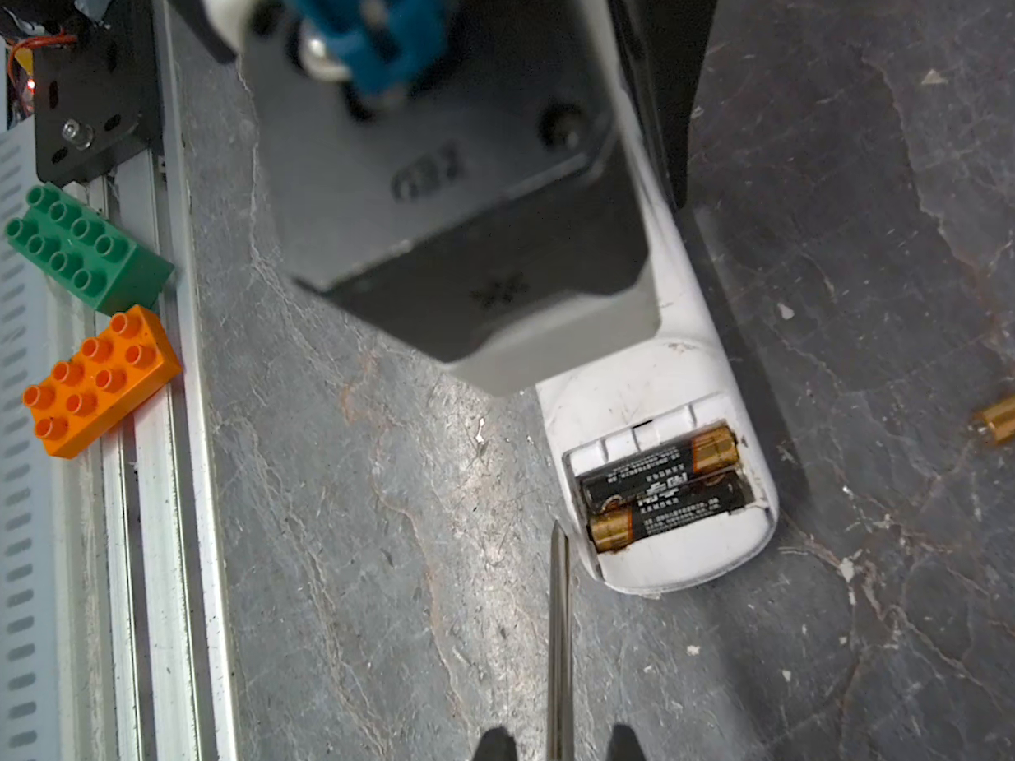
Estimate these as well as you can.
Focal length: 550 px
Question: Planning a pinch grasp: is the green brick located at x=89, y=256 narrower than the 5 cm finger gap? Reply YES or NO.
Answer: YES.

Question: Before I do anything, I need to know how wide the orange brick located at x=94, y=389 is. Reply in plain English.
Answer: The orange brick located at x=94, y=389: about 3.3 cm.

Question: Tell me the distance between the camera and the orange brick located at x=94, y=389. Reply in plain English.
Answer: Depth: 23.5 cm.

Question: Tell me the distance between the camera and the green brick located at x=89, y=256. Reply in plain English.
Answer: About 23.7 cm.

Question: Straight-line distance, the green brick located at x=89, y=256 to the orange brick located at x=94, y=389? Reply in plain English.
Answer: Straight line: 5.4 cm.

